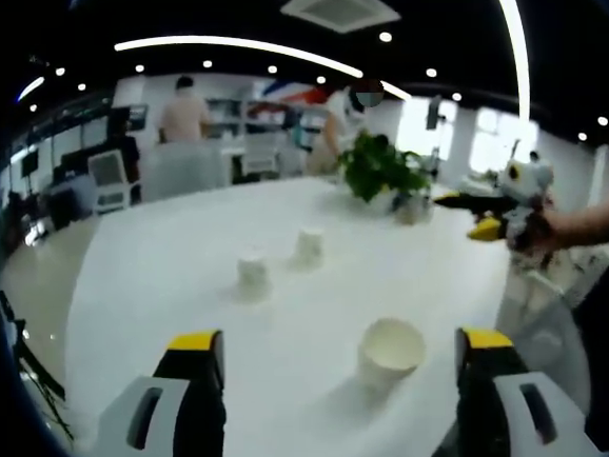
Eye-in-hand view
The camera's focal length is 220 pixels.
The spot at (161, 169) from the spot at (257, 95), distance in centimeters?

468.6 centimetres

How far is the spot at (283, 121) from me, looking through this camera in centimeters?

489.3 centimetres

Tell me: the spot at (257, 95) or the spot at (161, 169), which is nearer the camera?

the spot at (161, 169)

What's the depth of the spot at (303, 283) in this frame in centimeters?

45.1 centimetres

The spot at (319, 249): less than 80 centimetres from camera?

yep

Can you tell me whether the spot at (335, 84) or the spot at (353, 292) is closer to the camera?

the spot at (353, 292)

